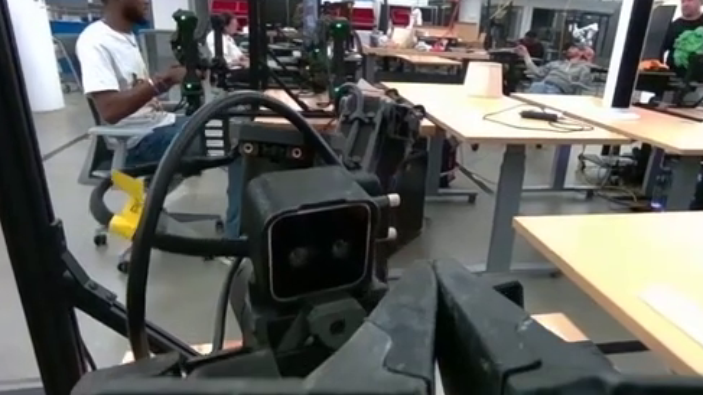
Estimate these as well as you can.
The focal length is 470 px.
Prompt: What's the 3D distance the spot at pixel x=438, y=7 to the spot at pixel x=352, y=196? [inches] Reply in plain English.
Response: Best guess: 180.1 inches.

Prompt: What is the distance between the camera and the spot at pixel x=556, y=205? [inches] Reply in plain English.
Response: Looks like 122.1 inches.

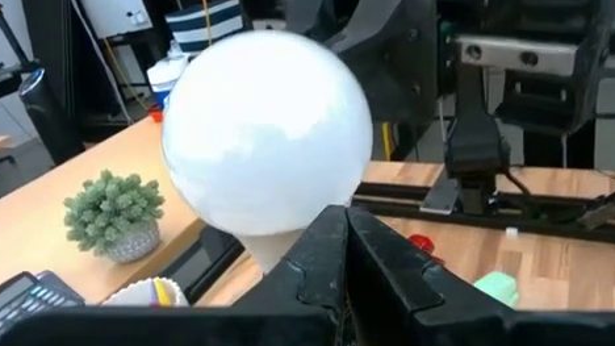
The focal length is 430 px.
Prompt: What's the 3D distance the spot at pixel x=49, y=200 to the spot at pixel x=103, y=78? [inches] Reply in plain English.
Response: Best guess: 135.4 inches.

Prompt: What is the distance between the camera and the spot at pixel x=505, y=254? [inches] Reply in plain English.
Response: Looks like 23.8 inches.

